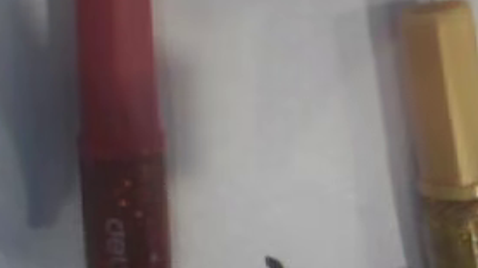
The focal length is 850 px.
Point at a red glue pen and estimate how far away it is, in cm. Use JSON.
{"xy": [123, 185], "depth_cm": 13.0}
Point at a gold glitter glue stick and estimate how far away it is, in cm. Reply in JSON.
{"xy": [468, 237], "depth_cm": 14.4}
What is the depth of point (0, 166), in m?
0.139
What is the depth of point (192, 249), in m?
0.149
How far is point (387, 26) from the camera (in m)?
0.147
